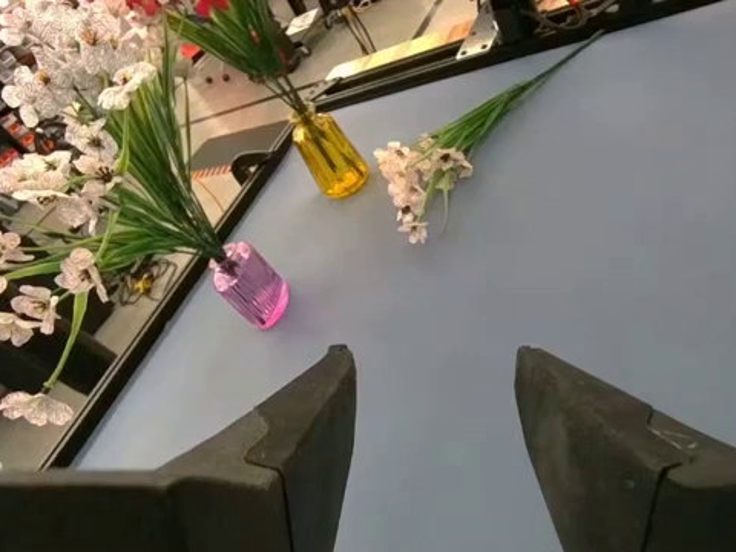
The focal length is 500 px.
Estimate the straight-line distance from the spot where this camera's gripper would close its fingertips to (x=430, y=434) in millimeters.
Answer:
252

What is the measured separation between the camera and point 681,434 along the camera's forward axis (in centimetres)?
6.4

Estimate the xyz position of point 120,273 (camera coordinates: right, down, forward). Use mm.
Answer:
(-1509, -13, 3098)

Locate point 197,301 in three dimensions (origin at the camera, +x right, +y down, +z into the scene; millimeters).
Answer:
(-212, 32, 628)

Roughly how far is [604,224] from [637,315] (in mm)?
93

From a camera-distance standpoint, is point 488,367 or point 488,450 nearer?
point 488,450

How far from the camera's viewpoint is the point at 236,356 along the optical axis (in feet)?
1.682

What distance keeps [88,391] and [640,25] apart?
1551 mm

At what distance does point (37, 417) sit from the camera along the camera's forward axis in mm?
276

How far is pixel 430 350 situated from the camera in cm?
39.1

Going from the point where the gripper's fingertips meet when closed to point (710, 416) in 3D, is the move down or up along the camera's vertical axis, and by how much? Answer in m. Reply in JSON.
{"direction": "down", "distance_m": 0.058}

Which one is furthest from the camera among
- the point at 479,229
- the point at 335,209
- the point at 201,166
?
the point at 201,166

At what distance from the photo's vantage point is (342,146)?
0.594 meters

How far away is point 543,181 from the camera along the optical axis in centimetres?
45.6

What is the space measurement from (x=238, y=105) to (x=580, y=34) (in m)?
4.065

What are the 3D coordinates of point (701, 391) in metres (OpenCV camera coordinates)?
(0.191, 0.066, 0.273)

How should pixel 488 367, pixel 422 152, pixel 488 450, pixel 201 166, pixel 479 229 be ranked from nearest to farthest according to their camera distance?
1. pixel 488 450
2. pixel 488 367
3. pixel 479 229
4. pixel 422 152
5. pixel 201 166

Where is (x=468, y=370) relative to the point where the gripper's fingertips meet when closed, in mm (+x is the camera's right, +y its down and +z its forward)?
(58, 49, 253)

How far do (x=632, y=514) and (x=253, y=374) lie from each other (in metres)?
0.445

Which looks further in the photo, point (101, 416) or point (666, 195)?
point (101, 416)

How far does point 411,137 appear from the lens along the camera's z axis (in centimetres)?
63.2

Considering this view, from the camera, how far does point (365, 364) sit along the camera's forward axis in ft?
1.366

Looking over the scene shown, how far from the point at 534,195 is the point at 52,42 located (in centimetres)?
38.2

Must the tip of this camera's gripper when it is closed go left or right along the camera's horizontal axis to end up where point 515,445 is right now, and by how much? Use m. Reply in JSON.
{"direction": "right", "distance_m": 0.078}

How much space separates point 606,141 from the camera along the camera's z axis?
1.473 ft

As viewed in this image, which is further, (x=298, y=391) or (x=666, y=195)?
(x=666, y=195)

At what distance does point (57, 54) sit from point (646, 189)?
435 millimetres
